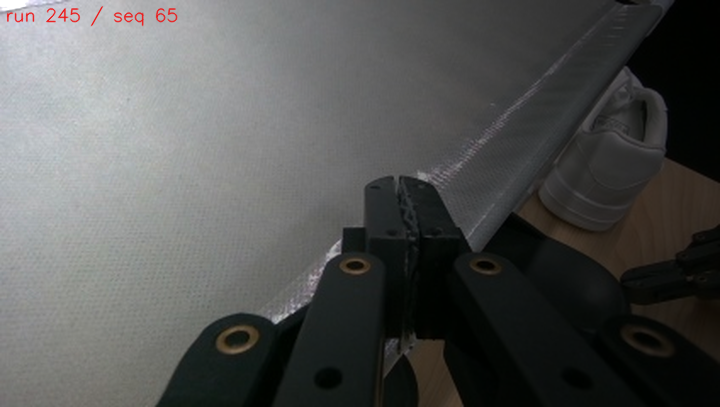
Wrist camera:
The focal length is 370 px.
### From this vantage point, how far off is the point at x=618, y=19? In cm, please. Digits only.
23.1

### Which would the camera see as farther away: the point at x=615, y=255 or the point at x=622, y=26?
point at x=615, y=255

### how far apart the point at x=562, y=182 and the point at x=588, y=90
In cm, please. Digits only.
20.9

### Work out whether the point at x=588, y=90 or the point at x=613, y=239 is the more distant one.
point at x=613, y=239

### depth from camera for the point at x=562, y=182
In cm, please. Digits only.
35.7

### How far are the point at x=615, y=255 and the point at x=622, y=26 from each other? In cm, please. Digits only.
22.9

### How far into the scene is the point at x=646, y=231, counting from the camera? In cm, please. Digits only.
38.3

